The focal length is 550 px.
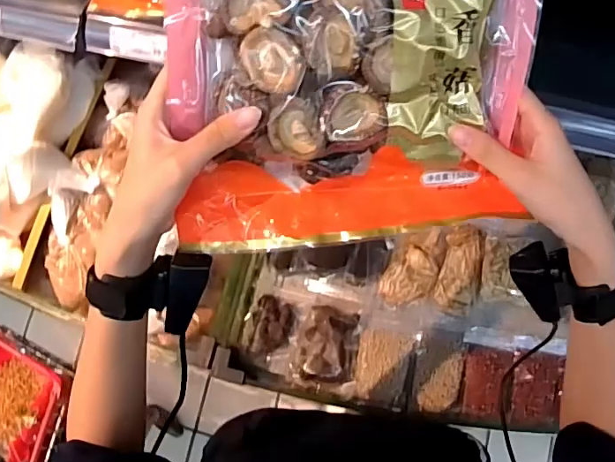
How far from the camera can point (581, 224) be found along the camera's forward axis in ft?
1.114

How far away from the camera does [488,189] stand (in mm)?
392

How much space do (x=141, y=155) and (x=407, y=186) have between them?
0.609 feet

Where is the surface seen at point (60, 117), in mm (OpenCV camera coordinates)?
(-411, -169, 822)

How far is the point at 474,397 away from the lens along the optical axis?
2.475 ft

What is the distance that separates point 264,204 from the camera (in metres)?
0.380

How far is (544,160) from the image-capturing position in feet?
1.105

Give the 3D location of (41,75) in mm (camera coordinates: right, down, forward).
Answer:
(-435, -229, 780)

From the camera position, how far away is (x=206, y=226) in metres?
0.382

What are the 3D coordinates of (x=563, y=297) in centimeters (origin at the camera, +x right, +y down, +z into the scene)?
(19.6, 6.0, 39.1)

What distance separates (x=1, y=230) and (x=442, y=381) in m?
0.738

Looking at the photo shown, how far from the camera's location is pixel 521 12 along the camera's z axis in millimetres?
322

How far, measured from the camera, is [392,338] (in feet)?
2.630

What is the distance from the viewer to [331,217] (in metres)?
0.378
